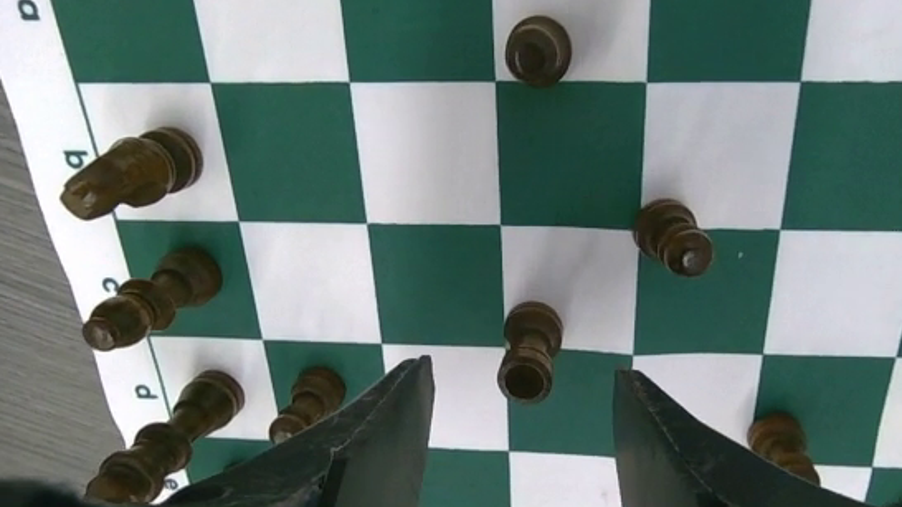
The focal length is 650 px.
- the dark brown pawn seen at [134, 473] left-right relation to gripper: left
- fingers to the green-and-white checkered board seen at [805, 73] forward along the gripper's pointing direction: 5.8cm
- the green-and-white checkered board left or right of hand: right
